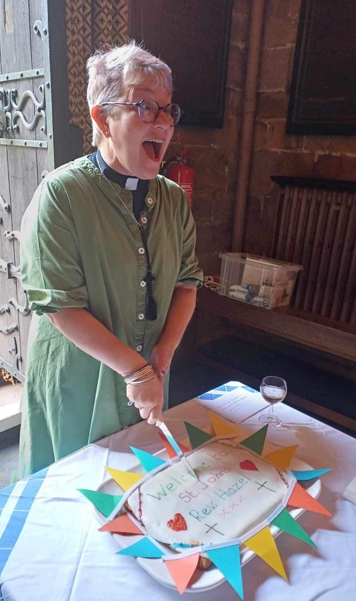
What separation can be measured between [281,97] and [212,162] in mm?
533

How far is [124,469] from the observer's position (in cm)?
87

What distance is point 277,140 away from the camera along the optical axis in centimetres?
257

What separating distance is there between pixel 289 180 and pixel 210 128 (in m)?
0.57

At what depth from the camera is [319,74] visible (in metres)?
2.28

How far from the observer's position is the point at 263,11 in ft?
8.02

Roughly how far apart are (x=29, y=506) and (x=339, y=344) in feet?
5.65

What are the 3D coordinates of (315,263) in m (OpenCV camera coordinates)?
(0.78, -0.21, 2.41)

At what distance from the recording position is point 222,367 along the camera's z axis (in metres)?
2.69

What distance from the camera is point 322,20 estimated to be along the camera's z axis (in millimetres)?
2210

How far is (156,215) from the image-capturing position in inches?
43.8

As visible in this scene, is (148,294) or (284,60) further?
(284,60)

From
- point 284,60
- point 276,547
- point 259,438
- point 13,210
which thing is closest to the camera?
point 276,547

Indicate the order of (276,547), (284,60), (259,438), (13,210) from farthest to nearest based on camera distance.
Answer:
1. (284,60)
2. (13,210)
3. (259,438)
4. (276,547)

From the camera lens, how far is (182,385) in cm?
276

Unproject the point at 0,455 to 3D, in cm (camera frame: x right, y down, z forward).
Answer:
(-87, 76, 208)

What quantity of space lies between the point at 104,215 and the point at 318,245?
1.69 meters

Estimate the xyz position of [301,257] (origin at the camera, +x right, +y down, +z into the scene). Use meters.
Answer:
(0.72, -0.25, 2.47)

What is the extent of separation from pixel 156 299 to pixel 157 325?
8 centimetres

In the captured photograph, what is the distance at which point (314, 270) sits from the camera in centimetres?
242

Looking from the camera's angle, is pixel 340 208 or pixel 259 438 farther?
pixel 340 208

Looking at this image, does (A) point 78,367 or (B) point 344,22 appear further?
(B) point 344,22

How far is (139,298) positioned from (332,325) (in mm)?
1427
